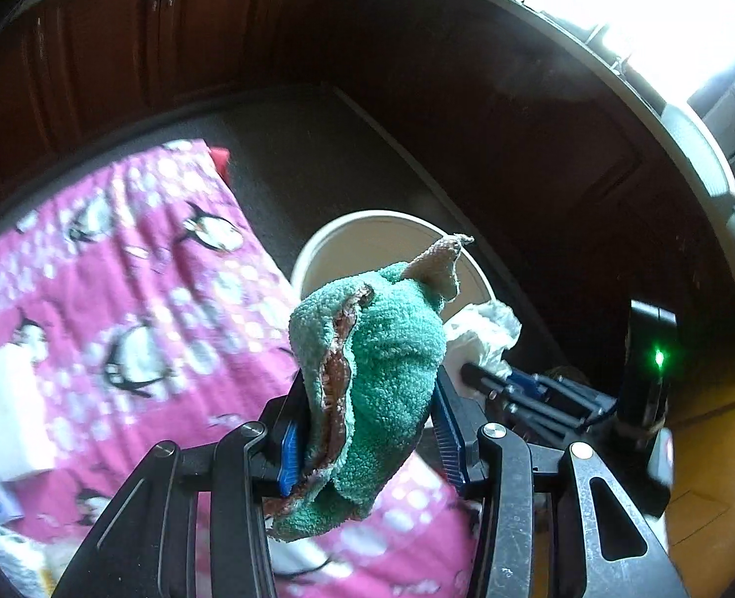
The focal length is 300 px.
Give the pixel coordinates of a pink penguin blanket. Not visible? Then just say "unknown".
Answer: (128,294)
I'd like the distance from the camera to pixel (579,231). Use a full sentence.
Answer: Pixel (579,231) has a depth from the camera of 730 mm.
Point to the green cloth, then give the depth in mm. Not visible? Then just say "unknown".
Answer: (376,373), 92 mm
